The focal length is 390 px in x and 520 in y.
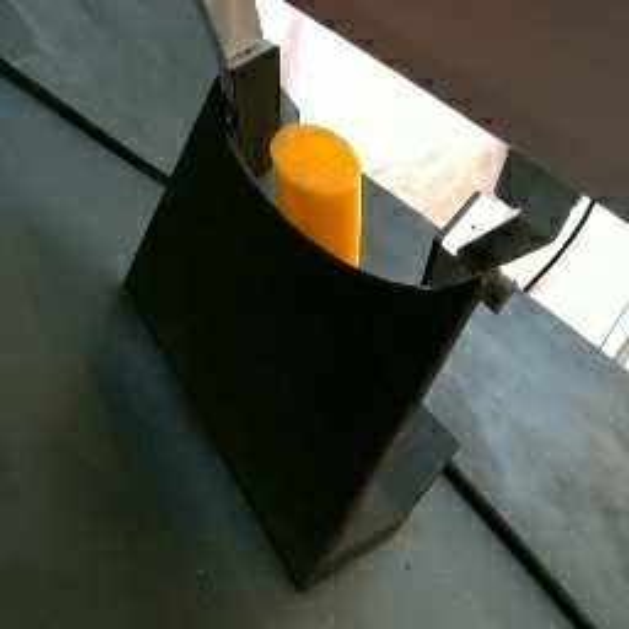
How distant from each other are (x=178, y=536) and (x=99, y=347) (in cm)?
5.6

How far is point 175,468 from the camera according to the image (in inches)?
4.04

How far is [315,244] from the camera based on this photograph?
11.5 cm

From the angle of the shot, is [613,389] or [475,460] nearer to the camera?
[475,460]

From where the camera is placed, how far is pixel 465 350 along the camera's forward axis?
0.358 meters

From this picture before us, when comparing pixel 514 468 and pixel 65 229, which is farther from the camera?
pixel 514 468

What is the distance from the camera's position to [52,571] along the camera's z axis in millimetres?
64

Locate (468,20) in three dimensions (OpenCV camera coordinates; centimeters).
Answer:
(2.6, -3.6, 6.1)

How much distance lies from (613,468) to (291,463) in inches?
12.35

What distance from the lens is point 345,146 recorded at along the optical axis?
124mm

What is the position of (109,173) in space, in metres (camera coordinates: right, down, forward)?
(-0.145, -0.079, 0.280)

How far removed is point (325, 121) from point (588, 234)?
1.377ft

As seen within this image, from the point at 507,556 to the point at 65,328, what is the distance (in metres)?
0.274

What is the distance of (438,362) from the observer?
0.093 metres

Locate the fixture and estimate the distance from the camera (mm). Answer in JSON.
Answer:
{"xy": [271, 345], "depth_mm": 118}

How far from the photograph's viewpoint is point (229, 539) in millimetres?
97

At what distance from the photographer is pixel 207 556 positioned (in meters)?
0.088

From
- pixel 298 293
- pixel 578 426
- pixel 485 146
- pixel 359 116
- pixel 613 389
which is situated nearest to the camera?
pixel 298 293
